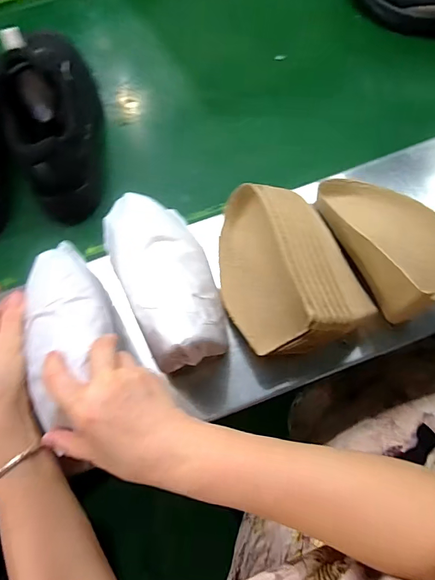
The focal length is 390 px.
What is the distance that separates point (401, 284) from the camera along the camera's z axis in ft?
1.265

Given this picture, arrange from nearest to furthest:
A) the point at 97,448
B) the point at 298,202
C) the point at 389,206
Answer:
the point at 97,448
the point at 298,202
the point at 389,206

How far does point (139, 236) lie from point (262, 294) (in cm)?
14.7

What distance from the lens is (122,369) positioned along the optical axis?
31.4 cm

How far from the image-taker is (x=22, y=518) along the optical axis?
33.7cm

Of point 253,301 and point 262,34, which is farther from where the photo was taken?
point 262,34

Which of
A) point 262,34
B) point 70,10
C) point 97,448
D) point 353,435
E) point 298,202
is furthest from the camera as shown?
point 262,34

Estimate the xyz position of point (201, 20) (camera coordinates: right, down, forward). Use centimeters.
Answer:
(-3.4, -56.1, 80.8)

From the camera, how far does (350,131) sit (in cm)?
84.0

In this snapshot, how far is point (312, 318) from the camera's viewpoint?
0.351 meters

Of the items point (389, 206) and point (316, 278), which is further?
point (389, 206)

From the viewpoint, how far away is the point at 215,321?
38.7cm

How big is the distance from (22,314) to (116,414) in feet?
0.571

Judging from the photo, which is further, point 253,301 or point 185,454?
point 253,301

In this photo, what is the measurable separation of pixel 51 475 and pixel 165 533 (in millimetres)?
675

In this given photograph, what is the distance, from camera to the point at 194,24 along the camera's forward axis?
80.7cm

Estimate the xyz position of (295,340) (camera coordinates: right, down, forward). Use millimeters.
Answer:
(80, 51, 394)

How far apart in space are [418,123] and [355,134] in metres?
0.123

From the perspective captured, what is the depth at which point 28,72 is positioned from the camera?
456 millimetres

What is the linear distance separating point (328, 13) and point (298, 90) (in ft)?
0.531

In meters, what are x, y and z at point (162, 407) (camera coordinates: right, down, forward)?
(-0.043, 0.092, 0.302)

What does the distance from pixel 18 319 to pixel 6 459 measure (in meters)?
0.131

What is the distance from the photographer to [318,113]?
867 millimetres
